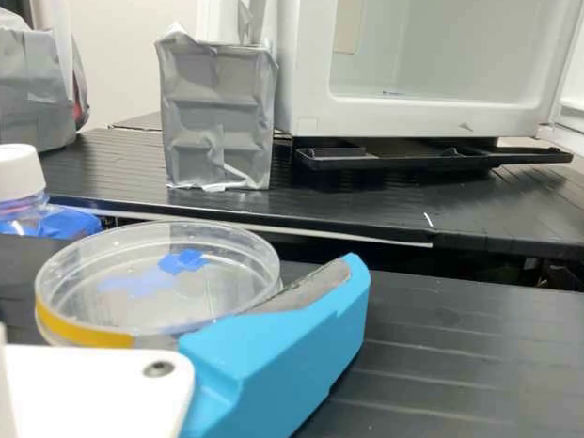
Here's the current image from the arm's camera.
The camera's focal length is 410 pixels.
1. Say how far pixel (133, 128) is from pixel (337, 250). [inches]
15.9 in
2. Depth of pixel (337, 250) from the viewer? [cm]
29.6 cm
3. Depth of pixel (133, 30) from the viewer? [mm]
916 mm
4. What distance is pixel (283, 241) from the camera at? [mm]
300 mm
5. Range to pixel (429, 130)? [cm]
41.3 cm
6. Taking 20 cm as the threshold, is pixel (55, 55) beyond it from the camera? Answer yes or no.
yes
